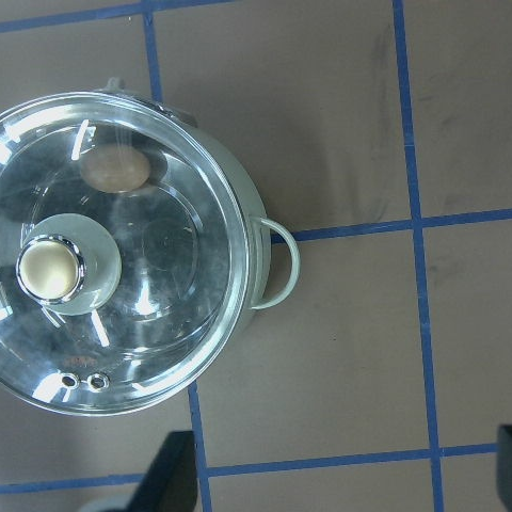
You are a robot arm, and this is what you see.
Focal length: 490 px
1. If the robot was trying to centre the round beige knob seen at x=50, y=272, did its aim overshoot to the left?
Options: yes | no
no
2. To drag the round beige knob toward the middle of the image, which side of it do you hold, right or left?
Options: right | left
right
